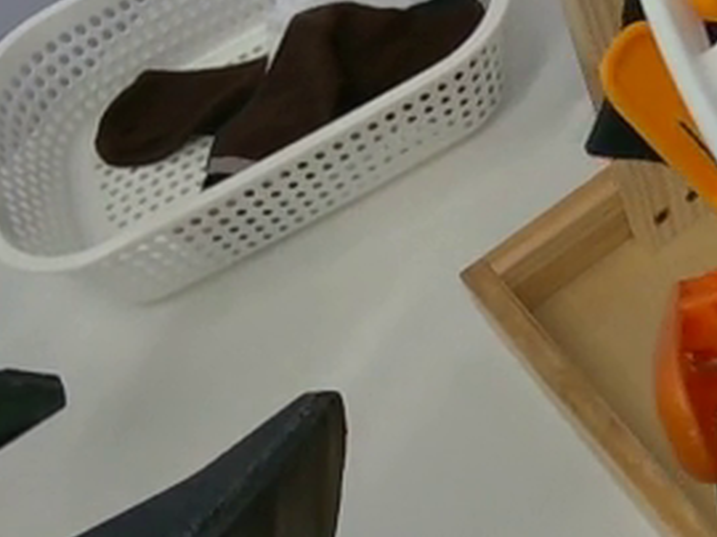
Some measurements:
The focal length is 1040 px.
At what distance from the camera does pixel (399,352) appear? Around 60.4 centimeters.
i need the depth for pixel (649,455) Around 46.3 centimeters.
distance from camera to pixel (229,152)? Around 69.3 centimeters.
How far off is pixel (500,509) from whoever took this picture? Around 53.0 centimeters.
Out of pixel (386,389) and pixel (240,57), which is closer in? Pixel (386,389).
